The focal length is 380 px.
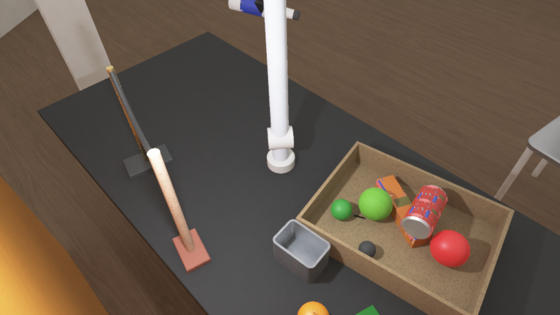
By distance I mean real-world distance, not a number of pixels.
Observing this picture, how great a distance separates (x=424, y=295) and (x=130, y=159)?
2.719 ft

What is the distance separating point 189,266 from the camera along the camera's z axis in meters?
0.853

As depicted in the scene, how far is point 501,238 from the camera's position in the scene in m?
0.817

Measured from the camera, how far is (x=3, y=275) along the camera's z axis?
0.528 meters

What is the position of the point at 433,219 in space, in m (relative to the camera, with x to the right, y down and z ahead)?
(0.335, 0.135, 0.828)

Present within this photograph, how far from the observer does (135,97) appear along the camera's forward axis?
1295mm

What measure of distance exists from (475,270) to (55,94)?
2581 millimetres

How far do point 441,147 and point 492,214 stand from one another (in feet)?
4.097

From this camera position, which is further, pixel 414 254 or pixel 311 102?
pixel 311 102

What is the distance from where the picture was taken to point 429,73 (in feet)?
8.314

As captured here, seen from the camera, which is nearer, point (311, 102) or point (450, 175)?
point (450, 175)

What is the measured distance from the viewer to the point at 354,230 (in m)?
0.920

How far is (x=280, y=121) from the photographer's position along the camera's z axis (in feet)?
3.077

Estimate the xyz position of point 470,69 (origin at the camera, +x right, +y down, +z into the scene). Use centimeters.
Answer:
(129.0, -59.7, 255.7)

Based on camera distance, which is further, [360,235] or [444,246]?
[360,235]

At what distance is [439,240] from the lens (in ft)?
2.692

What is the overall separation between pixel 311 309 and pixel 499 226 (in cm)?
50.6
